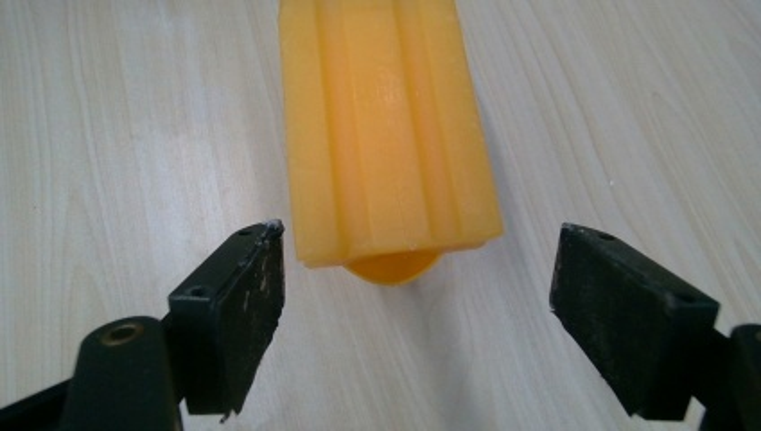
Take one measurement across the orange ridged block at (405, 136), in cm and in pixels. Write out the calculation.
Real span ≈ 7.0 cm
Opposite edges: (288, 145), (481, 131)
Apparent span = sqrt((481 - 288)^2 + (145 - 131)^2) = 194 px
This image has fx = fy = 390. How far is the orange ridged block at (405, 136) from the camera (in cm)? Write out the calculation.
Distance = focal length * real span / apparent span = 390 * 7.0 / 194 = 14.1 cm
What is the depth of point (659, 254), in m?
0.224
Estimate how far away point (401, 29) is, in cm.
15.3
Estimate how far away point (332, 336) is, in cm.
20.6
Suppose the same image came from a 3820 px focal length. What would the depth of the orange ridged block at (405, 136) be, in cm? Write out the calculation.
Distance = focal length * real span / apparent span = 3820 * 7.0 / 194 = 137.8 cm
